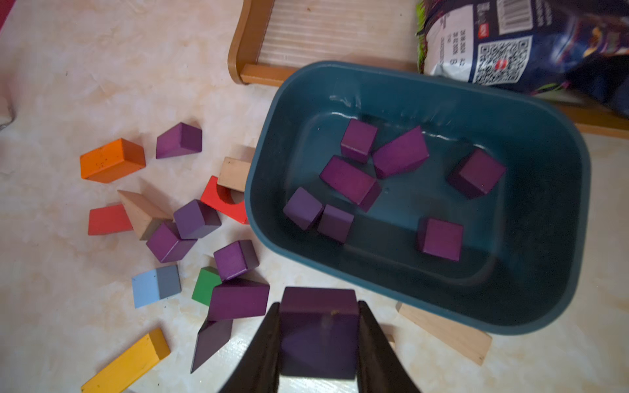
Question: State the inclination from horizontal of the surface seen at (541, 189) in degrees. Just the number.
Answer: 87

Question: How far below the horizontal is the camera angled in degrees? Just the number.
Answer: 78

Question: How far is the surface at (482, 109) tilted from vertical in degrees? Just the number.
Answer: 5

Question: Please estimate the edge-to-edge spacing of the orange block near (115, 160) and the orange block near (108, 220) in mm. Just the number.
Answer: 31

